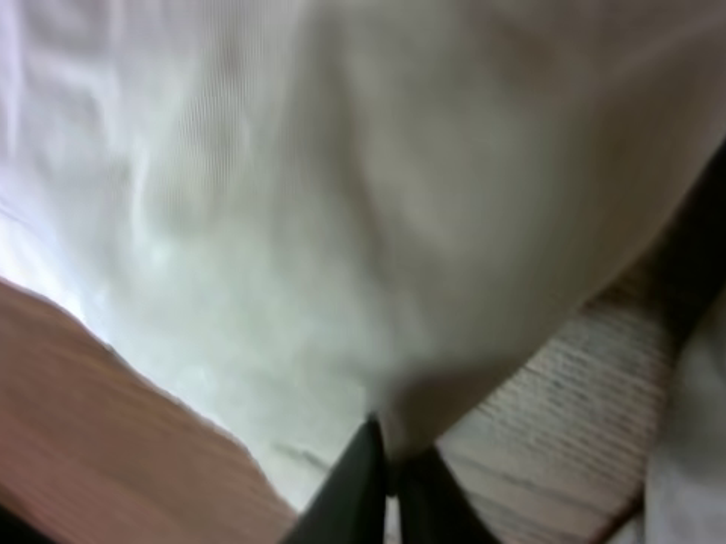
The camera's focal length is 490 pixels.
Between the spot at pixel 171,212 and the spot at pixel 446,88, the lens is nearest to the spot at pixel 446,88.
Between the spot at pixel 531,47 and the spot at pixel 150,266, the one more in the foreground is the spot at pixel 531,47.
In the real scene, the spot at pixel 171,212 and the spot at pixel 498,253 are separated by 8.6 cm, point to point.
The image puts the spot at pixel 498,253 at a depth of 10.3 cm.
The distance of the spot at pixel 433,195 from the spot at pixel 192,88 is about 6.4 cm.
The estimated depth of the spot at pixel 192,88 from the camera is 11.9 cm.
